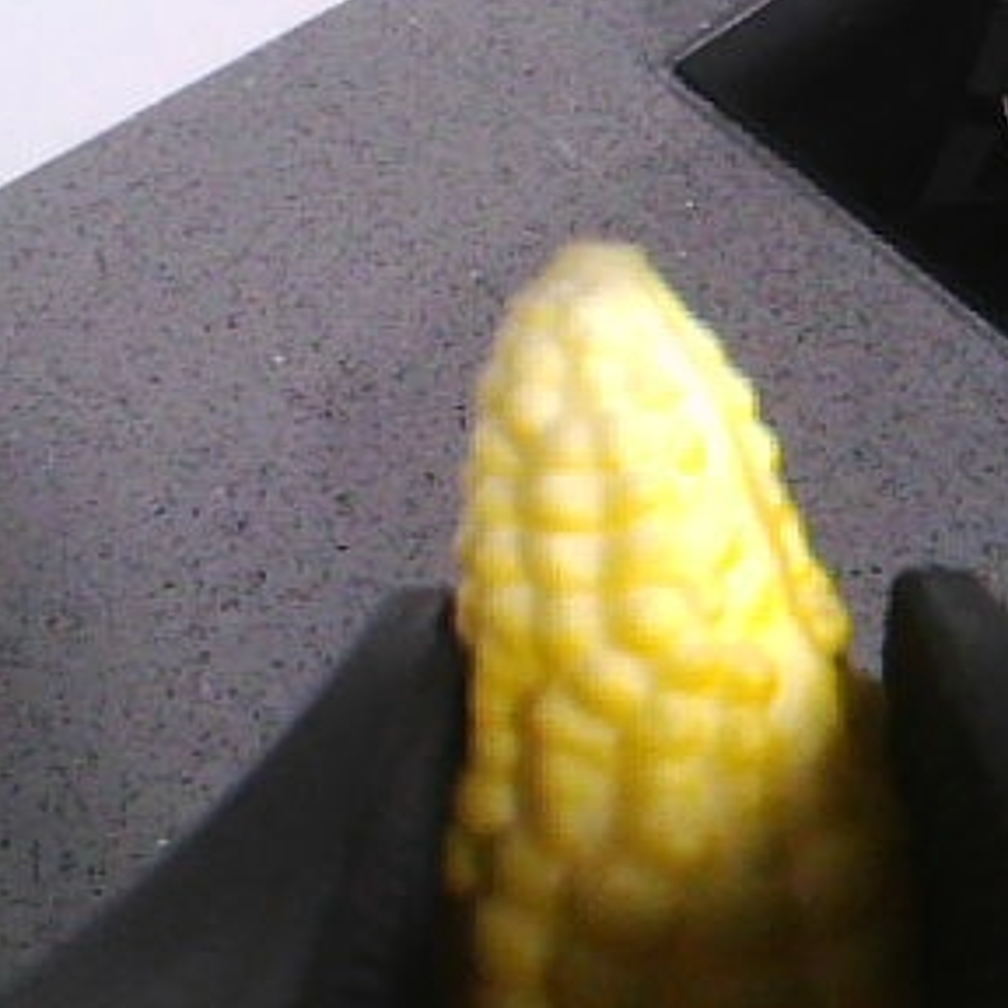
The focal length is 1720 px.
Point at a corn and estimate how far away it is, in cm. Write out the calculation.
Pixel: (670, 869)
Edges: (470, 708), (880, 708)
Size in pixels = 880 - 470 = 410 px
True size ~ 2.4 cm
Distance from the camera = focal length * true size / size in pixels = 1720 * 2.4 / 410 = 10.1 cm
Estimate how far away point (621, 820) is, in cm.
8.5
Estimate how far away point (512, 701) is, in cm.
9.7
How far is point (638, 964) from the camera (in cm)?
7.3
